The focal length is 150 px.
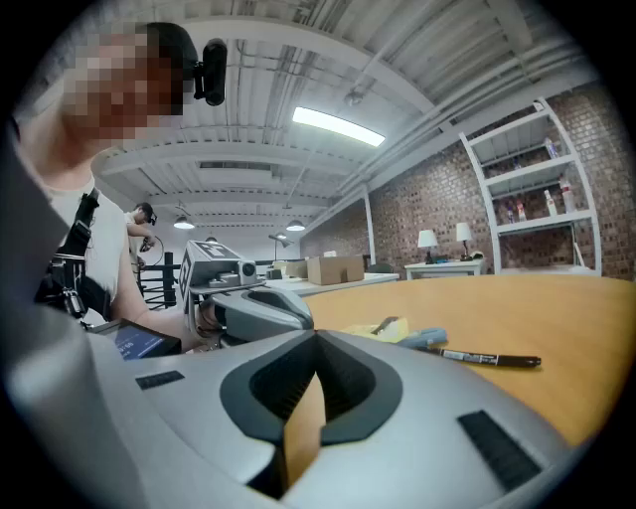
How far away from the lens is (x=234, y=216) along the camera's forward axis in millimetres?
4568

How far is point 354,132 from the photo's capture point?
1.434m

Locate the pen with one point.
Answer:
[486,357]

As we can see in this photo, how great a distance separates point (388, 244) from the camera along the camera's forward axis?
2685 mm

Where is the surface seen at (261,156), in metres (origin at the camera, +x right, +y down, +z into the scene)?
(-0.866, -1.540, 2.071)

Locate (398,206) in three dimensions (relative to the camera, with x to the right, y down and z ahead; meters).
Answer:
(1.456, -0.820, 2.369)

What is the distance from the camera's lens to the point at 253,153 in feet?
6.630

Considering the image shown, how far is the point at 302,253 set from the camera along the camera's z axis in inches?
223.70

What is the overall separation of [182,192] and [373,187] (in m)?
4.670

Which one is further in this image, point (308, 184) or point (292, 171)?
point (308, 184)

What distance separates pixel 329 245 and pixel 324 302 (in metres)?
4.280

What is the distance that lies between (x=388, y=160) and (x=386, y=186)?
53.8cm

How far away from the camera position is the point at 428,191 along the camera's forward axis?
1817 mm

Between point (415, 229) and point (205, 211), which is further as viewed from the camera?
point (205, 211)

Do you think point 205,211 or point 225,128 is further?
point 205,211

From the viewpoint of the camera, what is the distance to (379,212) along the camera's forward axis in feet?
9.324

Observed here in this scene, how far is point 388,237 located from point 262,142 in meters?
2.779

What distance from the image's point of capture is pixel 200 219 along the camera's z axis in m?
4.121
